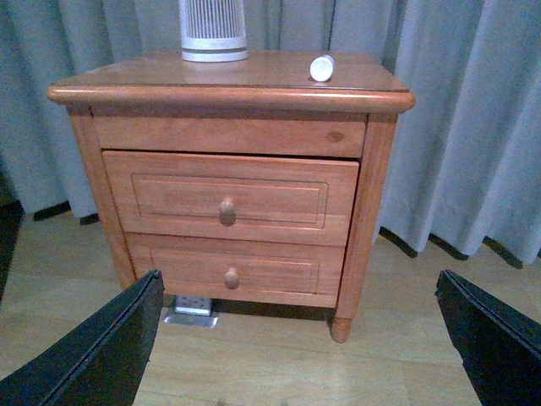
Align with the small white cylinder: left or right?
right

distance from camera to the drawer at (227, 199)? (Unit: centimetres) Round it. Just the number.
51

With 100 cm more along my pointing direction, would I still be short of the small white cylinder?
No.

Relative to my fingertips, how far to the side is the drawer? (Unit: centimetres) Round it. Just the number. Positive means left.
7

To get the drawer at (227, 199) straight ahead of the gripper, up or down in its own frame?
down

